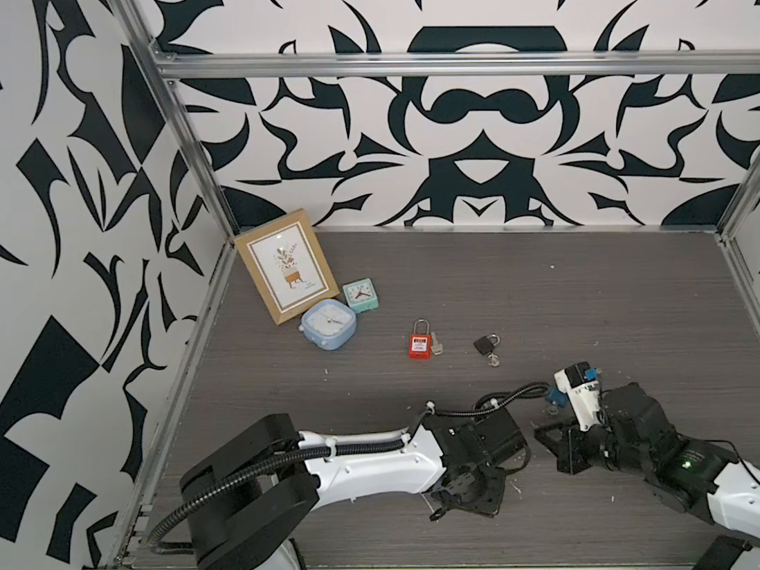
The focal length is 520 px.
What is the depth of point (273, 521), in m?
0.437
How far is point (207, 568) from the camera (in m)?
0.436
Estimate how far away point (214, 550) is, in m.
0.433
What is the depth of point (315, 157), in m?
1.134
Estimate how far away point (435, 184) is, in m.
1.186
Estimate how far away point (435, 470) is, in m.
0.576
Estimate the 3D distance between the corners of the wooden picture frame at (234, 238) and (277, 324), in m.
0.190
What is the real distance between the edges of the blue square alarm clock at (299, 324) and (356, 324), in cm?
11.0
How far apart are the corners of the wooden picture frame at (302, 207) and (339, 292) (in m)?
0.190
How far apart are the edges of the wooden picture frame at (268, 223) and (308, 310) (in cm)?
19.1
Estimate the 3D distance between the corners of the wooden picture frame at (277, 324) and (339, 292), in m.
0.138
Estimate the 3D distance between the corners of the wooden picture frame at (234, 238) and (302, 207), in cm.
13.9
